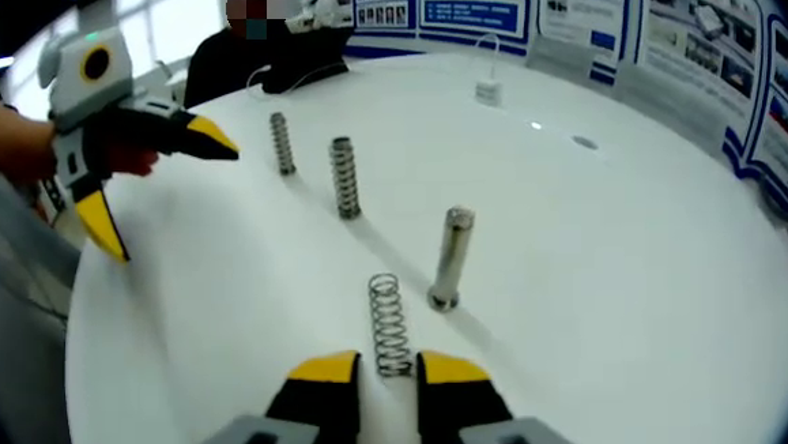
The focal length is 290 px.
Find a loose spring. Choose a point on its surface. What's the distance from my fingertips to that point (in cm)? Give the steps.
Where the fingertips would meet: pixel (398, 349), depth ~ 12.5 cm
Loose spring: pixel (388, 323), depth ~ 13.2 cm
Ahead = object depth - fingertip depth = 13.2 - 12.5 = 0.7 cm
Right of the fingertips ~ -0.5 cm
Down from the fingertips ~ -1.1 cm
Straight-line distance = sqrt(ahead**2 + right**2 + down**2) = sqrt(0.7**2 + (-0.5)**2 + (-1.1)**2) = 1.4 cm
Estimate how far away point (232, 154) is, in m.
0.174
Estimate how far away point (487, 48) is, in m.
1.992
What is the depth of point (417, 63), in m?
0.740
